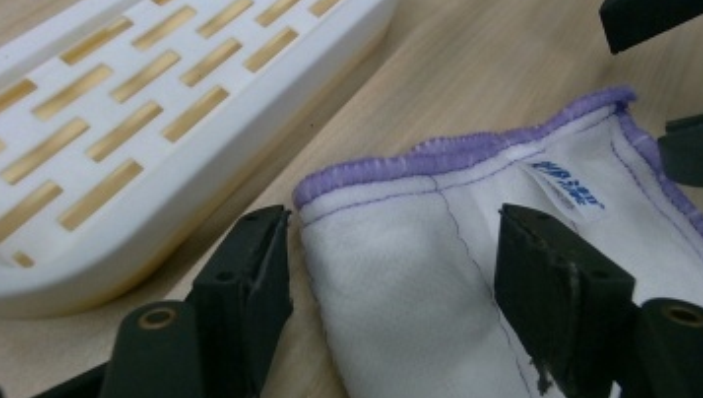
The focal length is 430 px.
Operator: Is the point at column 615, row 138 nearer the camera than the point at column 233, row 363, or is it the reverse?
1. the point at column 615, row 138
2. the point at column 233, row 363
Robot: 2
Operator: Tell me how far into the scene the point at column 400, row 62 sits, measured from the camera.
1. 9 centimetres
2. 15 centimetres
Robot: 2
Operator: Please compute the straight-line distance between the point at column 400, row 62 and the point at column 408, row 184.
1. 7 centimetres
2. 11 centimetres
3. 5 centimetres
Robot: 1
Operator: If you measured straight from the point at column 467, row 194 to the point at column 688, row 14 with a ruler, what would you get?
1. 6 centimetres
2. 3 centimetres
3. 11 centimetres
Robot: 3
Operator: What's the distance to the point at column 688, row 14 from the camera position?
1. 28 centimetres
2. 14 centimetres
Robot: 2
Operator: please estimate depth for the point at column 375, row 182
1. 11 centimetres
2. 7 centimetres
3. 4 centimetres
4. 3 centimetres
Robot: 1
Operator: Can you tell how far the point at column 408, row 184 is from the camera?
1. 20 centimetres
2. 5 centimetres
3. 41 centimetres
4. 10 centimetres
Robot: 4
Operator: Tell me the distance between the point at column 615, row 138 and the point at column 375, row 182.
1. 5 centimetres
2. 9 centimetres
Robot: 2
